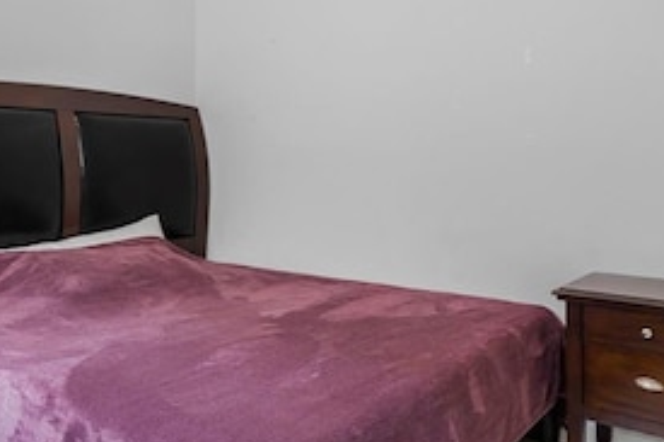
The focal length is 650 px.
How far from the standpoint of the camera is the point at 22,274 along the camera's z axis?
2.31m

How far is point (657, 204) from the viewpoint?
8.73 ft

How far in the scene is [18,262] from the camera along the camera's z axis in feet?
7.67

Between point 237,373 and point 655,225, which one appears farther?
point 655,225

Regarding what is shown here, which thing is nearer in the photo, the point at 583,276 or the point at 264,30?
the point at 583,276

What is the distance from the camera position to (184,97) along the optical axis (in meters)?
3.85

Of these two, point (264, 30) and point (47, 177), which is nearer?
point (47, 177)

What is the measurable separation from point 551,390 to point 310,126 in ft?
5.63

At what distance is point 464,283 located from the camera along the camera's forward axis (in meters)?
3.08

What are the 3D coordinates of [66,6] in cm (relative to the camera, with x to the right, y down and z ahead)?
(-138, -112, 309)

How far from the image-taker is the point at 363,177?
334cm

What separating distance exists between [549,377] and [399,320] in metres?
0.58

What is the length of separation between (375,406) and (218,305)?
99cm

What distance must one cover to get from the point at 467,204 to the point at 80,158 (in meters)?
1.82

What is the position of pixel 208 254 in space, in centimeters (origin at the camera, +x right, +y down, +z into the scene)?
(-77, 20, 388)

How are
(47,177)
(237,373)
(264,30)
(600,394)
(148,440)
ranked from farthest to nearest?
(264,30) → (47,177) → (600,394) → (237,373) → (148,440)

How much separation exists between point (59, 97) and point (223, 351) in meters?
1.79

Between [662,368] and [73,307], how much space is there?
1.91 metres

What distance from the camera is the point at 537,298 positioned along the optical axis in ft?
9.62

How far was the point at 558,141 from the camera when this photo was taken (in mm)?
2824

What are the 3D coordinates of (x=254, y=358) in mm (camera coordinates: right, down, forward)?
(-225, 367, 1791)

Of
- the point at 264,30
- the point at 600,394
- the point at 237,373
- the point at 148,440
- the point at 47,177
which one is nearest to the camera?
the point at 148,440

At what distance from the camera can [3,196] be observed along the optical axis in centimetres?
262
